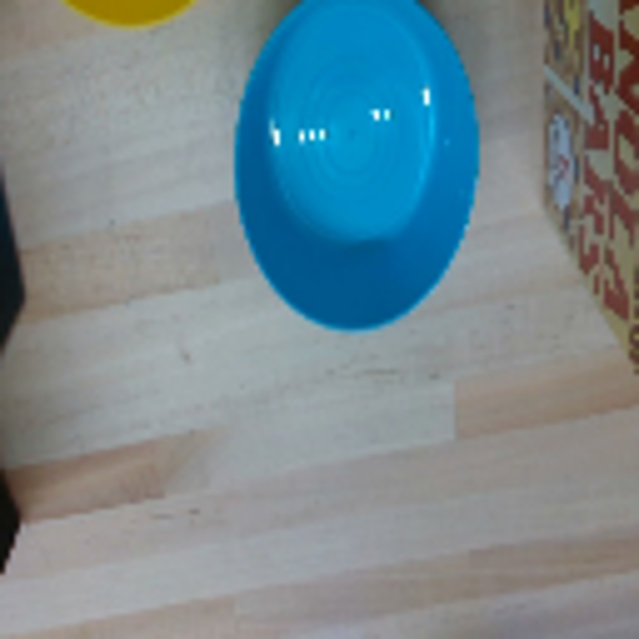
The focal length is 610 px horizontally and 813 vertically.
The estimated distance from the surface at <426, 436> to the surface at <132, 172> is 205 mm.
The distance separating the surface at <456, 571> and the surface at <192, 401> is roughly 198 mm.
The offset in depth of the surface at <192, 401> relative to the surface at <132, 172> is 51 mm.
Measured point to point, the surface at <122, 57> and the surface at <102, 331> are 117 mm apart.
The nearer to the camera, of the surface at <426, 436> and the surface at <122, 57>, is the surface at <122, 57>.
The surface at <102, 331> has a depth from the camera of 351 mm.
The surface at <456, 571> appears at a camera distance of 419 mm.
